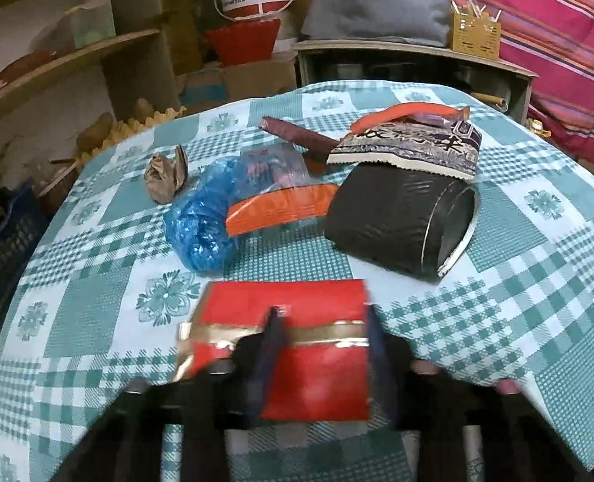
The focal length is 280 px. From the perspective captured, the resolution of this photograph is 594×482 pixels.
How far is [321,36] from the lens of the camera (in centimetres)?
79.5

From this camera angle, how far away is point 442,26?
58.9cm

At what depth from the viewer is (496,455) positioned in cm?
4.0

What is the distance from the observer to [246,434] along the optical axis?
10.5cm

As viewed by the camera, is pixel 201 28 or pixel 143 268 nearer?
pixel 143 268

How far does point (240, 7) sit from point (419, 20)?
0.580m

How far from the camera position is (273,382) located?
10.6cm

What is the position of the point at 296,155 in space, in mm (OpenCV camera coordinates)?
(-1, -63, 204)

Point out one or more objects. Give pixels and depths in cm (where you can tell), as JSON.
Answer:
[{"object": "crumpled brown paper", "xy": [167, 172], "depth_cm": 23.9}, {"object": "black tube", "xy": [395, 222], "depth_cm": 13.9}, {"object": "patterned packet", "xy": [409, 148], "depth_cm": 15.3}, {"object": "green-checked table", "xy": [528, 296], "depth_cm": 12.8}, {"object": "gold band", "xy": [326, 333]}, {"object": "blue plastic bag", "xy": [205, 222], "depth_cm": 16.6}]

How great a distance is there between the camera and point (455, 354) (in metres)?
0.117

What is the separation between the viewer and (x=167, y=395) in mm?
66

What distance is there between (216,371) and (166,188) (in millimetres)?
212

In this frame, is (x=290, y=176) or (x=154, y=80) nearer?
(x=290, y=176)

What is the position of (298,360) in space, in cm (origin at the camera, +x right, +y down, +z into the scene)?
(0.0, 4.8, 10.8)

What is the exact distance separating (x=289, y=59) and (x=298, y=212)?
0.656 metres

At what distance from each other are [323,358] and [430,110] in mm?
230

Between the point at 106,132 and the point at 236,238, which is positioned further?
the point at 106,132

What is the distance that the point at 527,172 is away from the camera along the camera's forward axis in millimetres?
223
